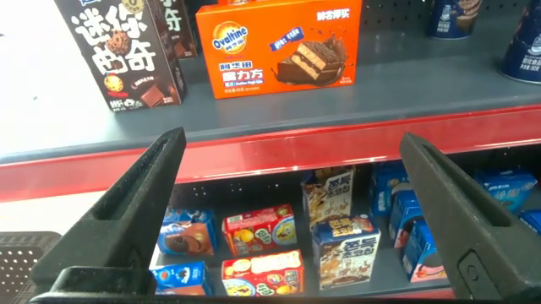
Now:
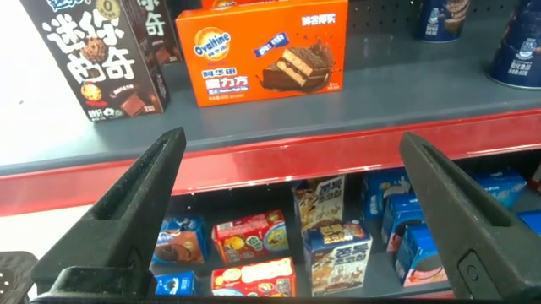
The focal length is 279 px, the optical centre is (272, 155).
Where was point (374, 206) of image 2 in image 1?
[382, 203]
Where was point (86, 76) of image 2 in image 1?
[109, 68]
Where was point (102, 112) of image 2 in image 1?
[123, 103]
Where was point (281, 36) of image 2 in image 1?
[297, 31]
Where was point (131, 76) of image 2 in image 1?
[152, 68]
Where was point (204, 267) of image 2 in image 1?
[214, 258]
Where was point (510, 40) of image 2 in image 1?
[522, 35]
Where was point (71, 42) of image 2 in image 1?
[97, 35]
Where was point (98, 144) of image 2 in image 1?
[118, 133]
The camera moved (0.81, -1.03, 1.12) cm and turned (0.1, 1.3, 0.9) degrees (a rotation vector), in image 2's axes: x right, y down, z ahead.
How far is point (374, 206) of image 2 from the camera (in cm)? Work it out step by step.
Match in image 1: (382, 203)
Lens distortion: small
Without the rotation = (382, 203) rotated by (-0.1, -1.3, -0.9) degrees = (376, 201)
Shift in y = 201 - 206 = -5 px, too small to triangulate
Depth ≈ 67.2 cm
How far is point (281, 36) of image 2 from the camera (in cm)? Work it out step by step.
Match in image 1: (297, 31)
Lens distortion: small
Without the rotation = (297, 31) rotated by (-0.1, -1.3, -0.9) degrees = (289, 31)
Shift in x = 289 - 281 = 8 px, too small to triangulate
Depth ≈ 29.2 cm
